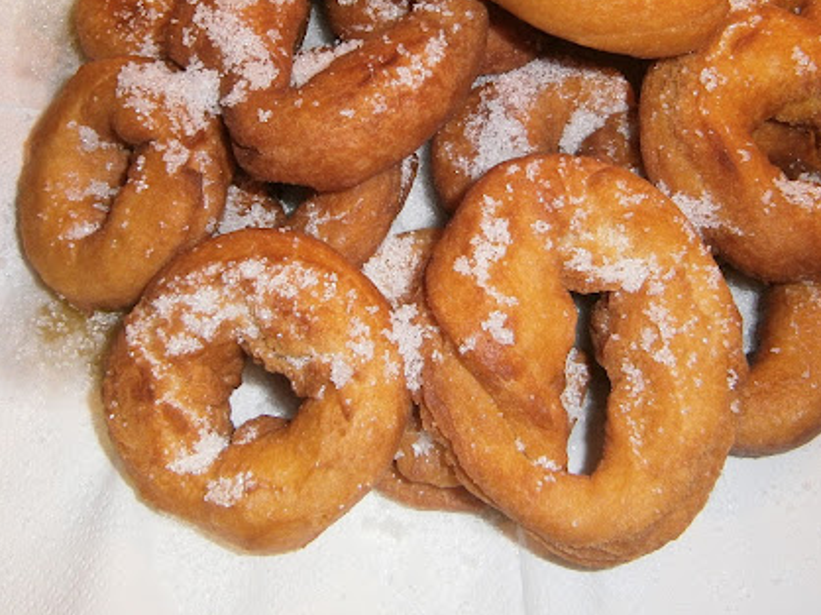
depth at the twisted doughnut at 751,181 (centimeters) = 34.5
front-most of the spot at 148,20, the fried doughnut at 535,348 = fried doughnut at 535,348
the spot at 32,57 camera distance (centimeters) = 39.7
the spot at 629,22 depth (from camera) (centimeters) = 33.1
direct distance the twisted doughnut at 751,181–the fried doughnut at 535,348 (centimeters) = 6.9
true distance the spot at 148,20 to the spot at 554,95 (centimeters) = 11.0
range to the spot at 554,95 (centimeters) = 38.4
